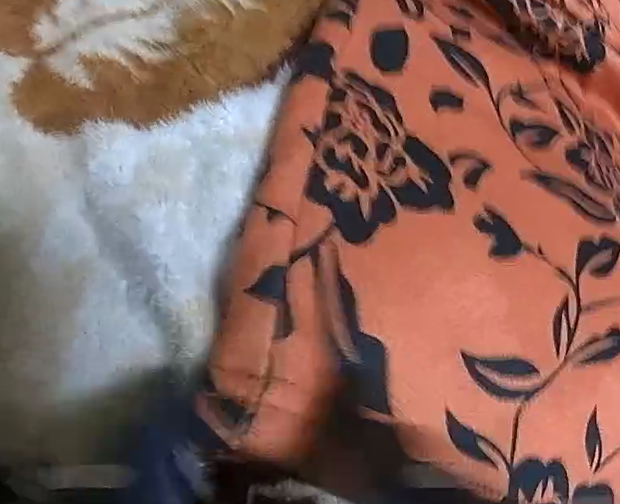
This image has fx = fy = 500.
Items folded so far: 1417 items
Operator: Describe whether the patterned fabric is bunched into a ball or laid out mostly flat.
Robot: The patterned fabric is laid out mostly flat.
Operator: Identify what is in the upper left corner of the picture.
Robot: It is a fluffy, fur-like surface with brown and white patches.
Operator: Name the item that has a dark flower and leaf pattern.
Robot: It is a piece of orange fabric, possibly a garment.
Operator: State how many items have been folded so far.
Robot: 1417 items
Operator: Pixel (122,280) and the orange floral garment at pixel (520,216): which of them is farther from the lens?
Robot: the orange floral garment at pixel (520,216)
Operator: Tell me how far into the scene pixel (597,185) sits, measured from the camera. [cm]
Robot: around 20.4 cm
